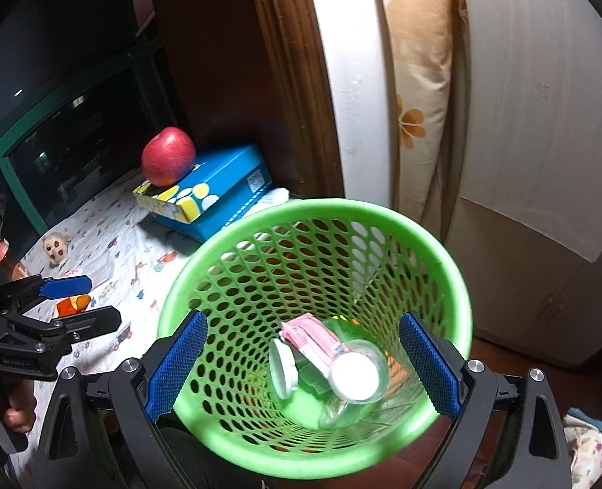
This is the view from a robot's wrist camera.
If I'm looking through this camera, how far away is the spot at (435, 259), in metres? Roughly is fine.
0.20 metres
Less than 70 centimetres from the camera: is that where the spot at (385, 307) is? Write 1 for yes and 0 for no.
1
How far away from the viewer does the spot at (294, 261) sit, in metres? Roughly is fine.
0.32 metres
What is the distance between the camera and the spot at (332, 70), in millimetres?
324 millimetres
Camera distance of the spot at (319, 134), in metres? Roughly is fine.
0.33 metres
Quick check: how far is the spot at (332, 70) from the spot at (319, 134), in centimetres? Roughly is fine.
12 centimetres
